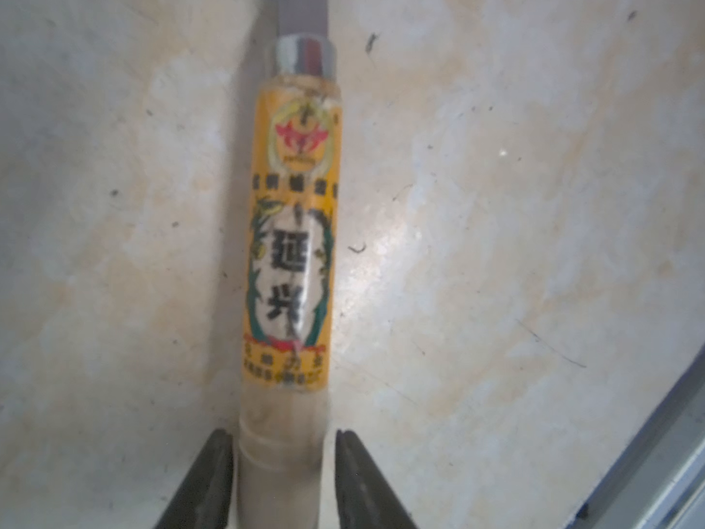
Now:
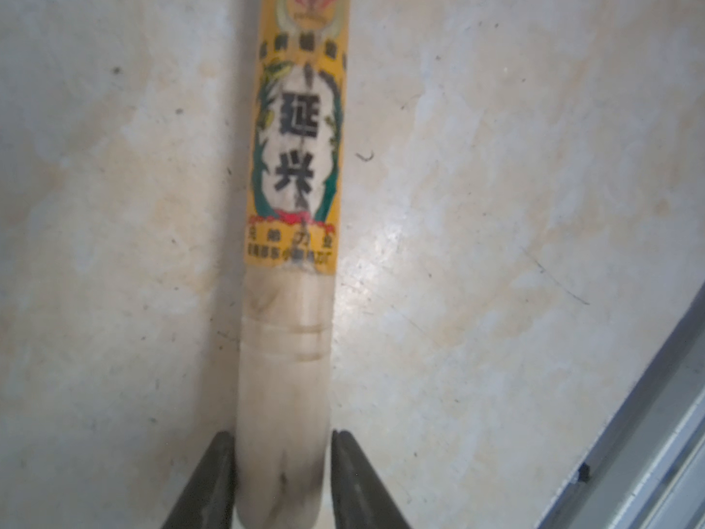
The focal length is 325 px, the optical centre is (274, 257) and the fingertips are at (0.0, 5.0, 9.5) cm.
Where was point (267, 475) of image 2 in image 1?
out of view
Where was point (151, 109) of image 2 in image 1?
[148, 225]
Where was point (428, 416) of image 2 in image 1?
[422, 480]
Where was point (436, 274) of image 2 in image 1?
[429, 351]
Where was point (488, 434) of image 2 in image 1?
[483, 492]
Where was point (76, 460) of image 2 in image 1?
out of view
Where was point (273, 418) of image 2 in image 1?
[267, 518]
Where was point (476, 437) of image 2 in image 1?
[471, 495]
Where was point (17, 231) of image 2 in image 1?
[32, 345]
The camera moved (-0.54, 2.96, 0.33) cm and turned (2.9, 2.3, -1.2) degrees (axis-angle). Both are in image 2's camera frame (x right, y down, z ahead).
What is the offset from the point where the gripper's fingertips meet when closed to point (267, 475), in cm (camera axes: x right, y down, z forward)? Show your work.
Match in image 1: out of view, so can't triangulate
Depth: about 7.7 cm
Right of the camera: about -0.2 cm
Down from the camera: about 4.8 cm
Offset = (right, down, depth) - fingertips = (-0.2, 4.8, 7.7) - (0.0, 5.0, 9.5) = (-0.2, -0.2, -1.8) cm
Between the fingers? maybe
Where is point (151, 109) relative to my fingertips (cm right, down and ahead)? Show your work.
Match in image 1: (148, 225)
Lens distortion: small
With the camera's turn undone = (148, 225) rotated by (-2.9, -2.3, 1.2) degrees = (134, 238)
Disparity in y = 238 - 109 = 129 px
Pixels from centre = 238 - 257 = -19 px
Depth = (focal length * move down - pixels from centre * move ahead) / disparity = (325 * 2.96 - (-19) * 0.33) / 129 = (962 - (-6.27)) / 129 = 968.27 / 129 = 7.5 cm
Right of the camera: about -2.8 cm
Down from the camera: about -3.2 cm
Offset = (right, down, depth) - fingertips = (-2.8, -3.2, 7.5) - (0.0, 5.0, 9.5) = (-2.8, -8.2, -2.0) cm
Between the fingers? no
